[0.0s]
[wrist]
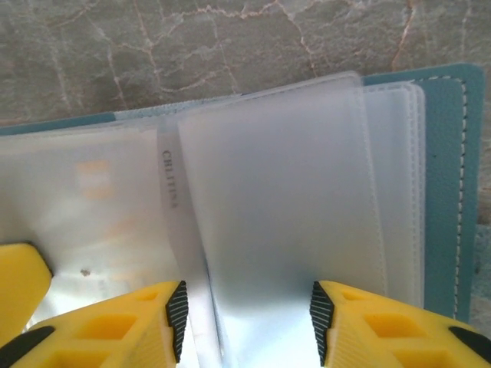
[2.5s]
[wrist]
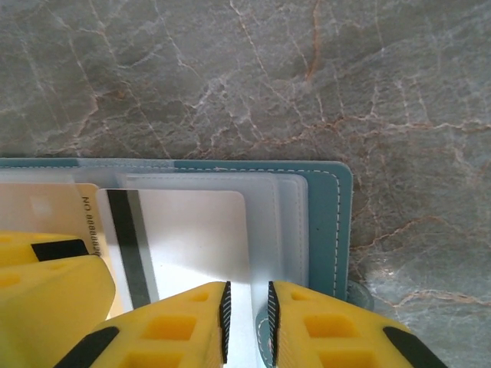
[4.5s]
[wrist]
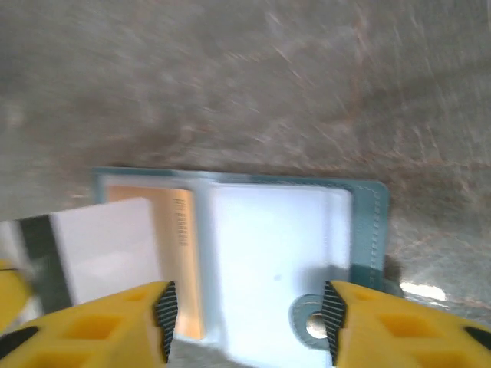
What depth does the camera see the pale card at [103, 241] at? 0.131m
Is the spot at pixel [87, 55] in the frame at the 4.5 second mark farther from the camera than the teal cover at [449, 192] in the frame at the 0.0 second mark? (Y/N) Y
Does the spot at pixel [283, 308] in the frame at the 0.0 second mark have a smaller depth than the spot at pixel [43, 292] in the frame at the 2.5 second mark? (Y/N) N
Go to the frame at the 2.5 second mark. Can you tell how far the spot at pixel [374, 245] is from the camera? 0.096m
